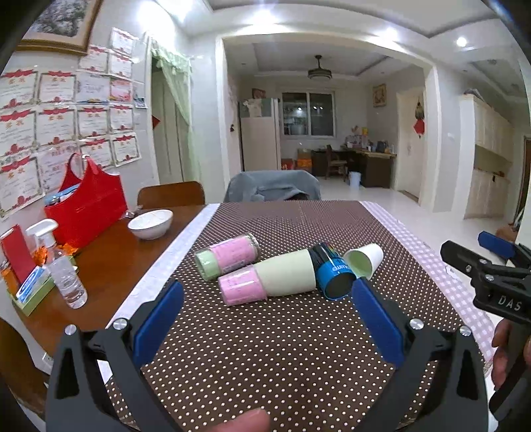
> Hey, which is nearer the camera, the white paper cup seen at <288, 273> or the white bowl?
The white paper cup
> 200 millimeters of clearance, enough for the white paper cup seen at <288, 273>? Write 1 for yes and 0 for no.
1
